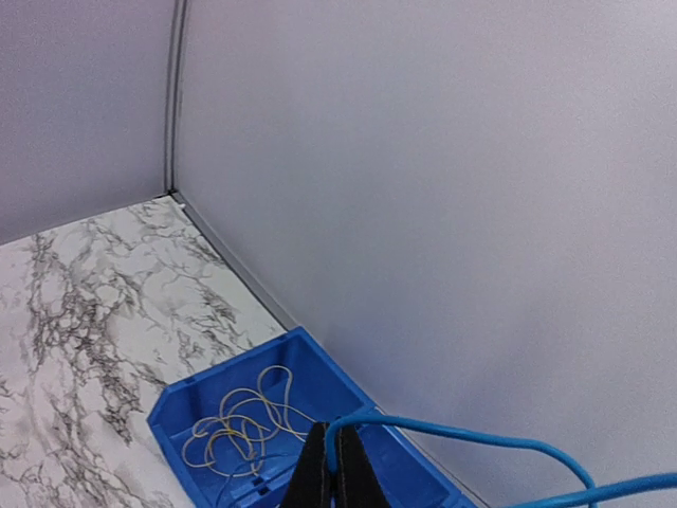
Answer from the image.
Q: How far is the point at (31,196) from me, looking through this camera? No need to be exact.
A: 638 mm
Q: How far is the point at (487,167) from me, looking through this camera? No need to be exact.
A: 323 mm
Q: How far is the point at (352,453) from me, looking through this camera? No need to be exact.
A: 74 mm
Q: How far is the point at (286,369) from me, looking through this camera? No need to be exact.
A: 500 mm
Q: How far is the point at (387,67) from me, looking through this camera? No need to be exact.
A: 366 mm
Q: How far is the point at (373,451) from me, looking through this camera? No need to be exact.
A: 422 mm
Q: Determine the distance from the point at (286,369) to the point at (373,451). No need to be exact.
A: 168 mm
